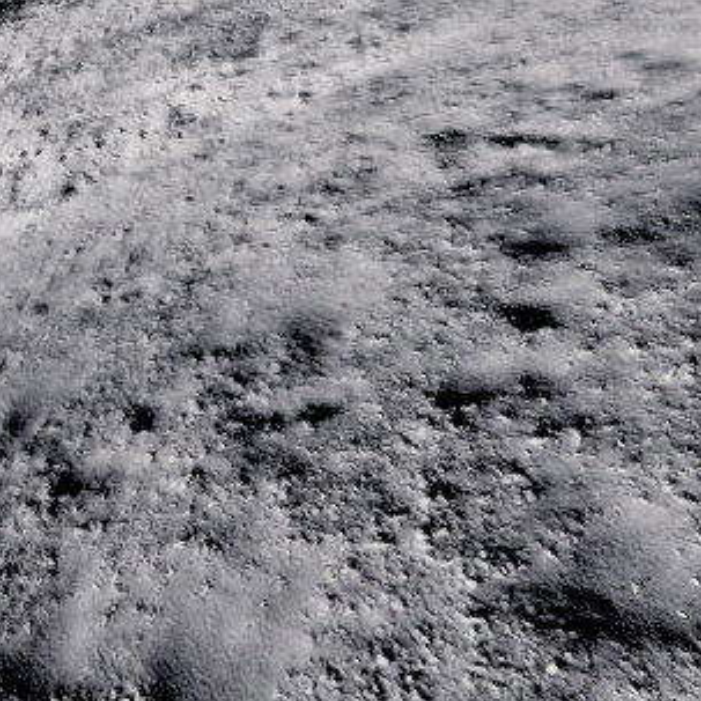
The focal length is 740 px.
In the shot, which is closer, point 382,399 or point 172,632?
point 172,632

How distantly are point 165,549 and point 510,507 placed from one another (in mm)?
2790

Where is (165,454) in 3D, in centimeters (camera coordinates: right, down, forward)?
(-180, 100, 704)

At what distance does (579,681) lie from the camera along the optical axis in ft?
12.2

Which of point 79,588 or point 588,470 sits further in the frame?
point 79,588

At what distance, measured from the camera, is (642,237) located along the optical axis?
6.68m

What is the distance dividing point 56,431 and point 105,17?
101ft

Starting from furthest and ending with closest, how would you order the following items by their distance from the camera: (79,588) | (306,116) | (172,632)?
(306,116) > (79,588) > (172,632)

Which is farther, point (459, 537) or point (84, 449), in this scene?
point (84, 449)

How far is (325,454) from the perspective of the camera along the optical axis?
19.7 ft

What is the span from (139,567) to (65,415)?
3.48 m

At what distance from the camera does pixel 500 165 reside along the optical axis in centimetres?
927

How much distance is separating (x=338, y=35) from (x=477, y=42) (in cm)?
507

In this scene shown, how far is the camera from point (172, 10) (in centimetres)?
2828

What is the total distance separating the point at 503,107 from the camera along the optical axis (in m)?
10.6

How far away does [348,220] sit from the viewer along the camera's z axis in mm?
9931

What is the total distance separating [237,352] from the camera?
815 centimetres

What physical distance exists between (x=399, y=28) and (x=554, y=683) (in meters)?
14.7

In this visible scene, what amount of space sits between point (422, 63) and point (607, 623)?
39.1ft

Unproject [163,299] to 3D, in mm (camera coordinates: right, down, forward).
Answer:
(-2711, -729, 10476)

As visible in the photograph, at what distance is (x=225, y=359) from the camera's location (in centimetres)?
809

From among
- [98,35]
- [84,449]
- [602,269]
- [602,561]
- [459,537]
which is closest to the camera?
[602,561]

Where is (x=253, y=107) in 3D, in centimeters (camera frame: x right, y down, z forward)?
(-220, -540, 1636)
